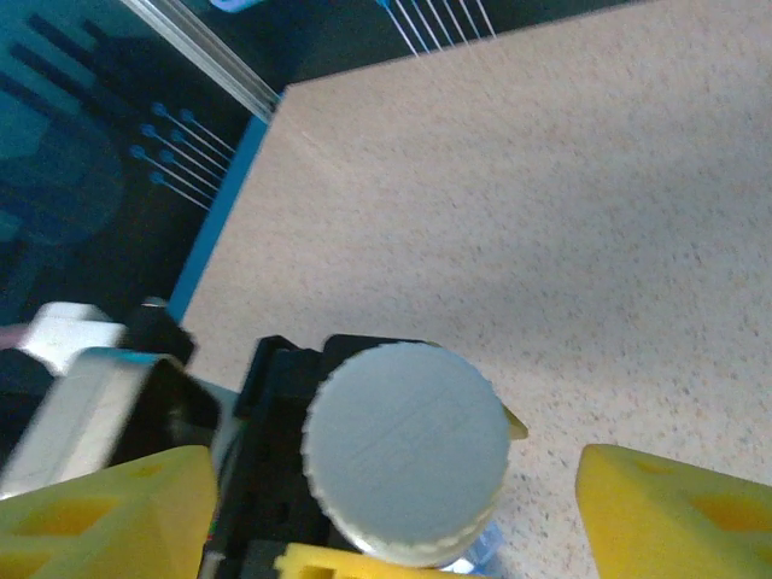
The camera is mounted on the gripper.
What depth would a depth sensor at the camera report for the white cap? 96 mm
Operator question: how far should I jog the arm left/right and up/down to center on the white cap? right 2 mm, up 3 mm
